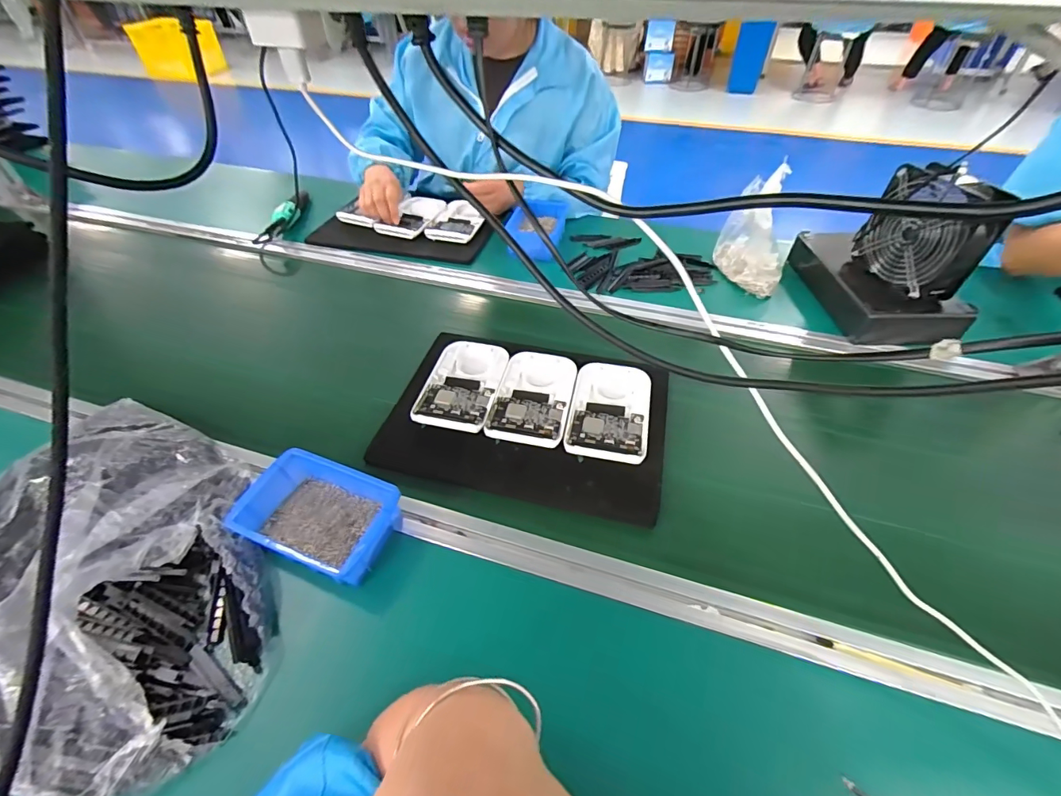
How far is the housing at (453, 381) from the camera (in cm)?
61.6
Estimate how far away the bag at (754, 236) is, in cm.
75.9
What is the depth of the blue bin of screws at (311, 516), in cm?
47.8
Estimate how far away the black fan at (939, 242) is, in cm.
64.1
